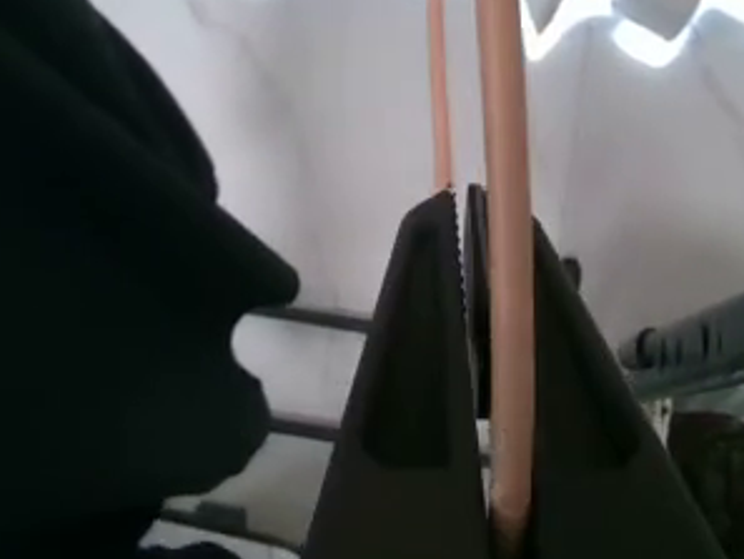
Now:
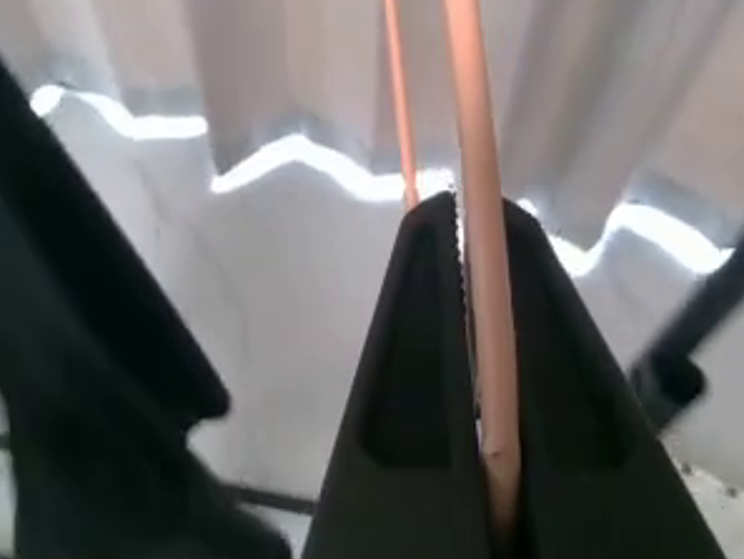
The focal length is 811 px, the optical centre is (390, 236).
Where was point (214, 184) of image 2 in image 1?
out of view
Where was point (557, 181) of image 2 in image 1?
out of view
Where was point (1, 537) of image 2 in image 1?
hidden
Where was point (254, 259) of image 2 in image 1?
[304, 67]
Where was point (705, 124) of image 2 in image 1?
out of view
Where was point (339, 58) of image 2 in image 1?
out of view
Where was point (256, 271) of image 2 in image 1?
[308, 81]
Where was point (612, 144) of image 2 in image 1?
out of view
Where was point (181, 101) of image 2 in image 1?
out of view
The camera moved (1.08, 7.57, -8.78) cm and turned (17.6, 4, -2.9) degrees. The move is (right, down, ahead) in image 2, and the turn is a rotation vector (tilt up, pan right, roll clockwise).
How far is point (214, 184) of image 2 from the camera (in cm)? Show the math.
Same point in image 1: out of view, so can't triangulate
Estimated depth ≈ 131.5 cm
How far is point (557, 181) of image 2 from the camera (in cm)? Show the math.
Same point in image 1: out of view, so can't triangulate
Estimated depth ≈ 122.3 cm
